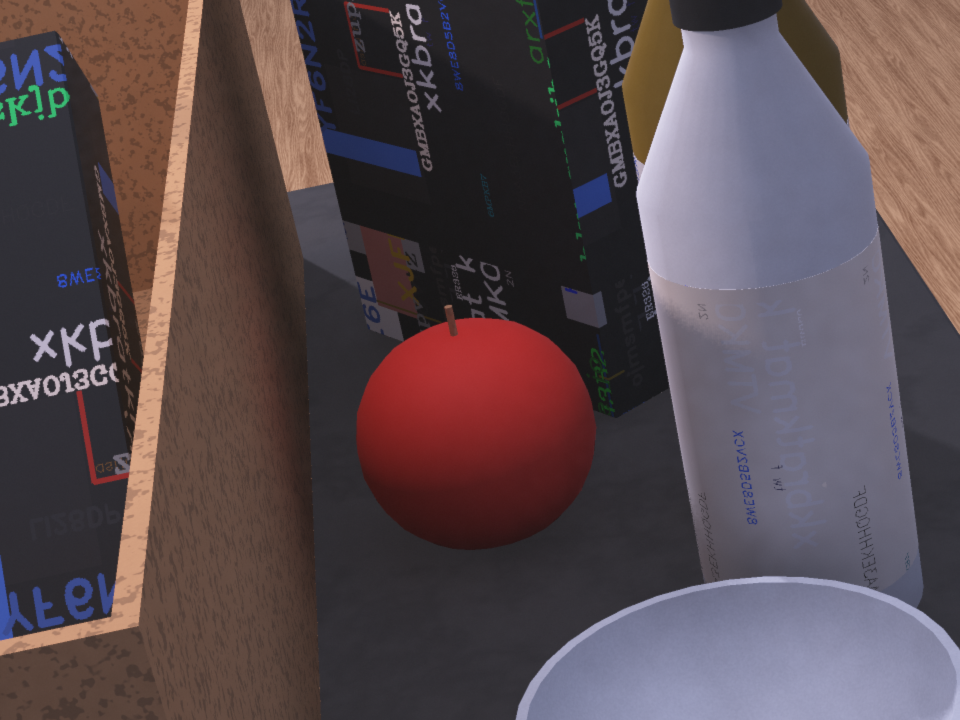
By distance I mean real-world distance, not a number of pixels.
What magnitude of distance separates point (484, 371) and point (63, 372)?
0.144 m

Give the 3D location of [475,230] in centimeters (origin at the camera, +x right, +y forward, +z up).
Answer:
(-0.2, 83.0, 4.9)

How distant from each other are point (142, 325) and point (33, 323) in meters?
0.341

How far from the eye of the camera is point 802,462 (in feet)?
2.040

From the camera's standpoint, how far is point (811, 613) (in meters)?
0.618

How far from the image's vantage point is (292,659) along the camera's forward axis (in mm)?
628

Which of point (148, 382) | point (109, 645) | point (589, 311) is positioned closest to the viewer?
point (109, 645)

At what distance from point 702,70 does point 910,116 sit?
267.8 centimetres

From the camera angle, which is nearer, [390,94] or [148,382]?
[148,382]

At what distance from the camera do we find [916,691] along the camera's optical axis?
0.589m

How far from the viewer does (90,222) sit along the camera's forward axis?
0.637 meters

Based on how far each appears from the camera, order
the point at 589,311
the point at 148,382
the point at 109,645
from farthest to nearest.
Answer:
the point at 589,311, the point at 148,382, the point at 109,645

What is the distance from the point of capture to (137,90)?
38.17 inches

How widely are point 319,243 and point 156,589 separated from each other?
0.609 metres

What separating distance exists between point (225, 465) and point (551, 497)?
0.170 meters

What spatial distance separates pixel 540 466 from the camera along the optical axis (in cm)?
70.6

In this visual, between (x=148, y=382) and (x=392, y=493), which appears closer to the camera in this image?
(x=148, y=382)

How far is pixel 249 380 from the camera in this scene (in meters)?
0.672

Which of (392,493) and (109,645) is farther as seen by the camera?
(392,493)

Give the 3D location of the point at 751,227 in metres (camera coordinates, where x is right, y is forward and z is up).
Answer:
(0.073, 0.592, 0.035)

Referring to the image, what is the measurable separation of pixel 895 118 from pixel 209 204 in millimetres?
2645

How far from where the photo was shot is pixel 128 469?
0.619 meters

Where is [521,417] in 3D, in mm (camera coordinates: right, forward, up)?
(13, 702, -18)
